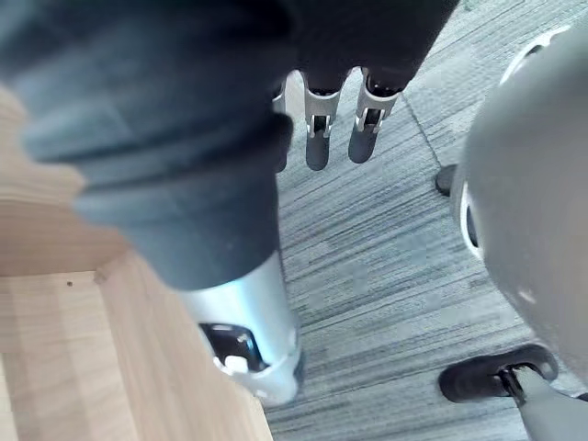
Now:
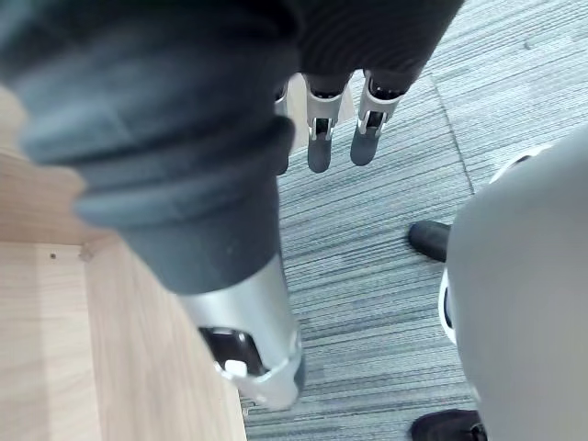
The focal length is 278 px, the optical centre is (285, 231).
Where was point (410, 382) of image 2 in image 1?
[407, 350]
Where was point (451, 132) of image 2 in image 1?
[409, 107]
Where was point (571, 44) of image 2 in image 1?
out of view
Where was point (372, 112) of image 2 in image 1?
on the gripper
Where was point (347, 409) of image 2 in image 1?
[353, 384]
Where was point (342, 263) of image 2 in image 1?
[327, 248]
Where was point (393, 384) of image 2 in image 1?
[392, 354]
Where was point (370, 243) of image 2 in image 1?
[351, 224]
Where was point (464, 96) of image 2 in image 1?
hidden
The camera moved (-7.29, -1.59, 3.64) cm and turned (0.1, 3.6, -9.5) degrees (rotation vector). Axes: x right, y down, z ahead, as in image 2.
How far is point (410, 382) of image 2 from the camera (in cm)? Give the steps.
Same point in image 1: (407, 350)
Lens distortion: small
Without the rotation = (407, 350) rotated by (-0.1, -3.6, 9.5) degrees = (366, 365)
Disparity in x = 366 - 410 = -44 px
Pixels from centre = 366 - 285 = 81 px
Depth = (focal length * move right - pixels from centre * move ahead) / disparity = (278 * (-7.29) - 81 * 3.64) / (-44) = (-2026.62 - 294.84) / (-44) = -2321.46 / (-44) = 52.8 cm
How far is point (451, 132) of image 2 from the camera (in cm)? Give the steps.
Same point in image 1: (409, 107)
Lens distortion: small
Without the rotation = (409, 107) rotated by (-0.1, -3.6, 9.5) degrees = (407, 131)
Disparity in x = 407 - 451 = -44 px
Pixels from centre = 407 - 285 = 122 px
Depth = (focal length * move right - pixels from centre * move ahead) / disparity = (278 * (-7.29) - 122 * 3.64) / (-44) = (-2026.62 - 444.08) / (-44) = -2470.7 / (-44) = 56.2 cm
